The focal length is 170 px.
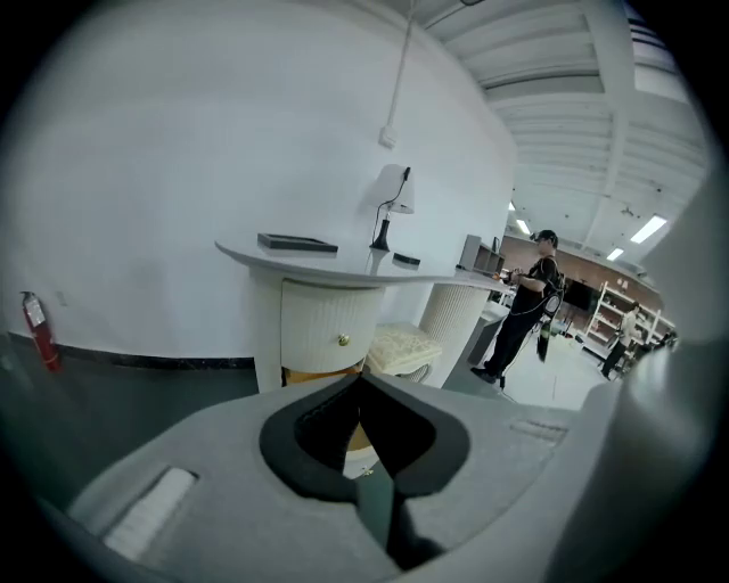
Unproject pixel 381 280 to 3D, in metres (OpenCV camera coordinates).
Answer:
(0.030, -0.015, 0.272)

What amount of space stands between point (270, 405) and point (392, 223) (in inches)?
40.03

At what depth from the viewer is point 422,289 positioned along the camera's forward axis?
1.263m

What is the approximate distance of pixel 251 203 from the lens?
58.6cm

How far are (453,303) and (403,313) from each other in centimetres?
53.6

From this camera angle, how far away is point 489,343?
166.2 centimetres

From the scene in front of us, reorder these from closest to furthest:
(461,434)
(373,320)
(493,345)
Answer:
(461,434)
(373,320)
(493,345)

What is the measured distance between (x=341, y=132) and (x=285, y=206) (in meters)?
0.440

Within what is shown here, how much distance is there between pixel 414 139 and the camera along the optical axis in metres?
0.800

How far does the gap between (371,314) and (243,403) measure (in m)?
0.362

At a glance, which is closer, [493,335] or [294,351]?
[294,351]

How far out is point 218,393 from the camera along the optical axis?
634mm

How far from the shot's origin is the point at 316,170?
2.156 feet

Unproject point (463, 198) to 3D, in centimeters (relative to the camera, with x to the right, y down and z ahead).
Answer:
(81.8, -74.4, 118.3)

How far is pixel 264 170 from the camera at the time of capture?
560 mm

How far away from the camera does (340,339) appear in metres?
0.361

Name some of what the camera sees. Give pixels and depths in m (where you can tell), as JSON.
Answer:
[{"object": "cushioned stool", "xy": [400, 345], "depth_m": 0.676}, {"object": "person", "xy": [526, 302]}, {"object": "curved white table", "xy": [352, 269], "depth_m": 0.266}, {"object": "wood-coloured strip", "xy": [304, 374]}, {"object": "red fire extinguisher", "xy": [37, 330]}, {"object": "small gold knob", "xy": [343, 338], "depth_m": 0.361}]

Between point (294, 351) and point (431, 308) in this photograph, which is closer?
point (294, 351)
